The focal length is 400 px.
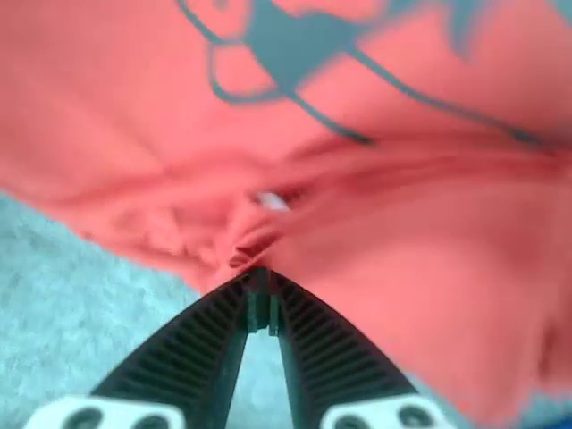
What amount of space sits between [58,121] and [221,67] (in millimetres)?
57

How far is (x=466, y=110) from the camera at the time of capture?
12.5cm

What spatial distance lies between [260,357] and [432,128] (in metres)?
0.13

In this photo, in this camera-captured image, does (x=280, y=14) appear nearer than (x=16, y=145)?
Yes

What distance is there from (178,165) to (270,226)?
0.04m

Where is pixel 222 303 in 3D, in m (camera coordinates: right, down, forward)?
(-0.021, 0.025, 0.112)

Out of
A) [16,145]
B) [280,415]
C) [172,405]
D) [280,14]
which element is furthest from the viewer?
[280,415]

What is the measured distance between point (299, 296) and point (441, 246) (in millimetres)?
63

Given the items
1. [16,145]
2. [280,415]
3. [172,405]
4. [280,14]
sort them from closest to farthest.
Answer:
[172,405] < [280,14] < [16,145] < [280,415]

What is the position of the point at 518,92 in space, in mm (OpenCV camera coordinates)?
(66, -37, 121)

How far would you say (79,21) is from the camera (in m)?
0.12

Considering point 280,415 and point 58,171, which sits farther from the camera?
point 280,415

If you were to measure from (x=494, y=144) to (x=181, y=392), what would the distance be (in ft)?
0.38

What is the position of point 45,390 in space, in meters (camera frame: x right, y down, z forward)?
(-0.144, 0.100, 0.231)

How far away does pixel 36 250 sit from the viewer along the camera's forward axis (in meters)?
0.17

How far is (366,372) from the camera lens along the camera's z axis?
0.09m

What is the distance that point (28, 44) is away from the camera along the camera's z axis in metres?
0.12

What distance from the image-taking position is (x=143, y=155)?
138mm

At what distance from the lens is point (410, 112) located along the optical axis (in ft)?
0.42

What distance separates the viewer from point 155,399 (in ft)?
0.26

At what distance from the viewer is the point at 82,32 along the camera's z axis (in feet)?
0.38

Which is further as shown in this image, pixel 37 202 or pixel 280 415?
pixel 280 415
